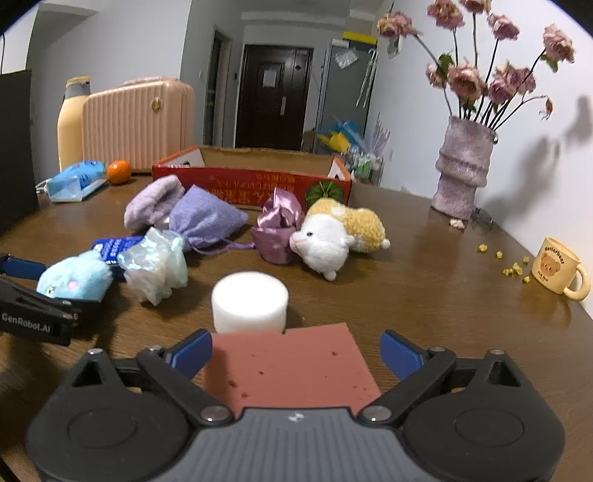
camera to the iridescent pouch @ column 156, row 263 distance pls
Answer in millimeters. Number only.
201
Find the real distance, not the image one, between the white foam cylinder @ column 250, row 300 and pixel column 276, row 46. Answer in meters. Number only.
5.085
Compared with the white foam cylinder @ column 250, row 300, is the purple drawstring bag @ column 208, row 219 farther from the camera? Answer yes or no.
yes
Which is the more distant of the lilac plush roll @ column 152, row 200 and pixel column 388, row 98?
pixel column 388, row 98
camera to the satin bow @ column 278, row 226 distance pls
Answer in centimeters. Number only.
29.3
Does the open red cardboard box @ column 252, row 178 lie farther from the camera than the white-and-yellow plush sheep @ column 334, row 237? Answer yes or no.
yes
